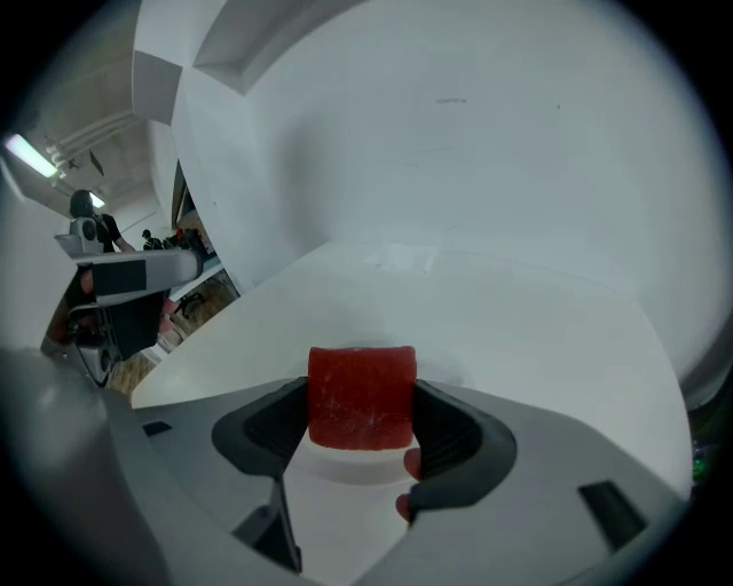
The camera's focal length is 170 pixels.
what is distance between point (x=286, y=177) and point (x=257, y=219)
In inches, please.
roughly 6.9 in
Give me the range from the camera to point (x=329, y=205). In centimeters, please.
roughly 41.8 cm
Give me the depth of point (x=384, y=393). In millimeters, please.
roughly 83 mm
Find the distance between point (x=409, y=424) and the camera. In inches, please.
roughly 3.1 in
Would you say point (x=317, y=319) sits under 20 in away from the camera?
yep
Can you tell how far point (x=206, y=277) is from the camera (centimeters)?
roughly 69.3 cm
